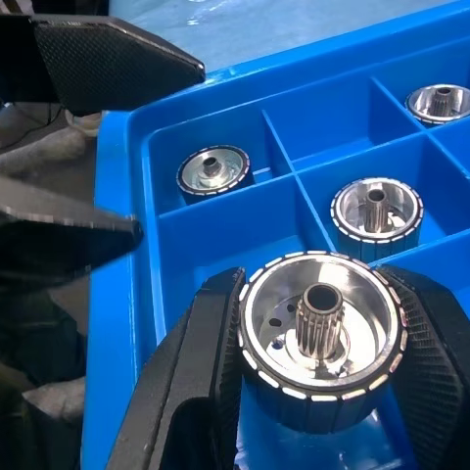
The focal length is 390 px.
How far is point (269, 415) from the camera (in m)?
0.09
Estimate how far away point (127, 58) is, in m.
0.11
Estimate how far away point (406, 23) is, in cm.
17.3
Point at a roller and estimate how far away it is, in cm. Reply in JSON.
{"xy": [322, 339], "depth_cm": 8.0}
